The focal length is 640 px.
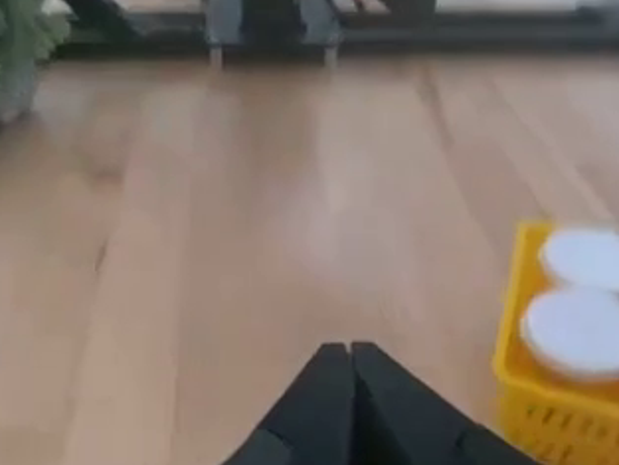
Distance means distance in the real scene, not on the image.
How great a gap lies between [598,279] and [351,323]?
12.6 centimetres

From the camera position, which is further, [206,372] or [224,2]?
[224,2]

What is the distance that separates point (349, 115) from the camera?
536mm

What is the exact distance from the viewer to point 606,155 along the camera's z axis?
504 mm

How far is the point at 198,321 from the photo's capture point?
0.34 metres

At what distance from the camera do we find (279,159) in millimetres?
479

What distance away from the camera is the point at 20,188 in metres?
0.43

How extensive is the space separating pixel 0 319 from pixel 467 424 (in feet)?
1.05

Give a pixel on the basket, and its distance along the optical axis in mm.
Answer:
[580, 426], 258 mm

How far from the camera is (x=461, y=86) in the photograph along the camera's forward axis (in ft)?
1.94

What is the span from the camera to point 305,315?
352 mm

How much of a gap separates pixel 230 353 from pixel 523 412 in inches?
5.68

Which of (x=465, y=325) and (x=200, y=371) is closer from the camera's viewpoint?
(x=200, y=371)

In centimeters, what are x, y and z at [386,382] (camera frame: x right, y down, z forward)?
(1.1, 2.1, 8.9)

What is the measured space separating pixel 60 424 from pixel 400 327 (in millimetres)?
180

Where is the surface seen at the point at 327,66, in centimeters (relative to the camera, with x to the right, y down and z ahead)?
(1.5, -15.3, 61.1)

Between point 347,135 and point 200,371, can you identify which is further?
point 347,135

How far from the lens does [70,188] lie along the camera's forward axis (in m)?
0.44
